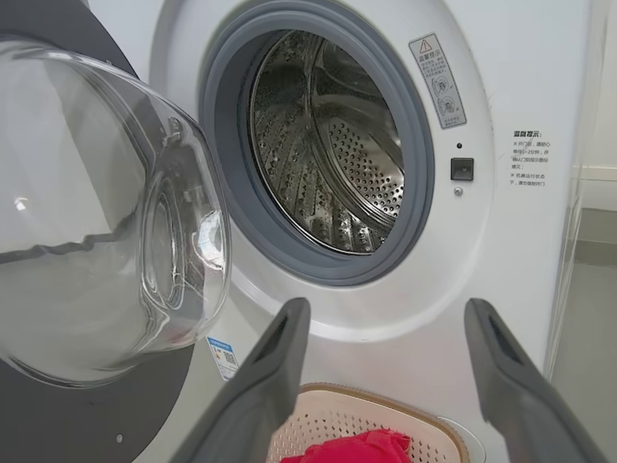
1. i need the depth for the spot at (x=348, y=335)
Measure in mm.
564 mm
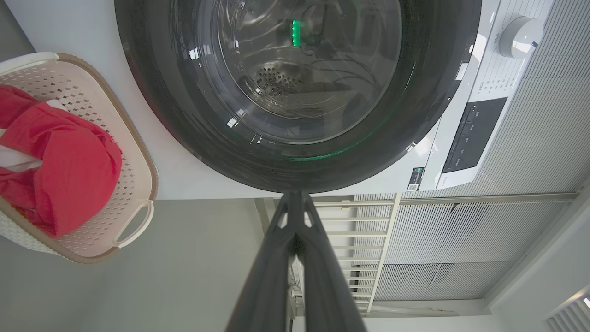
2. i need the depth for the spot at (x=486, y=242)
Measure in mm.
2019 mm
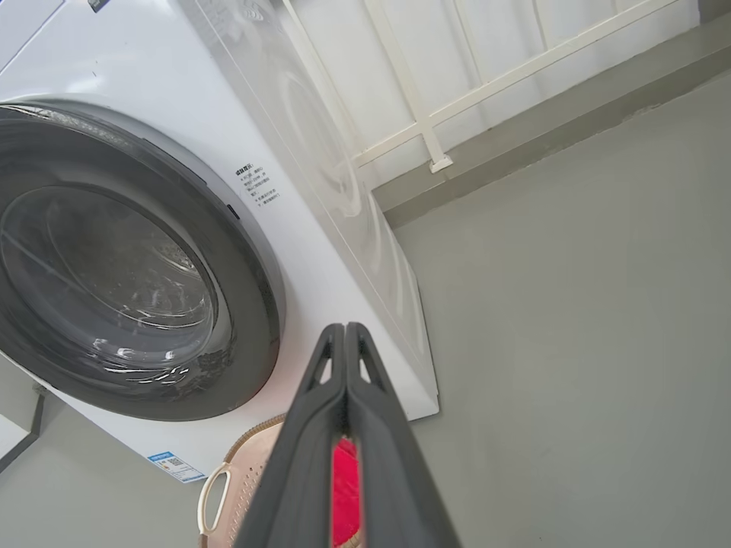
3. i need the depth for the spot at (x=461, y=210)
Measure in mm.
1273 mm
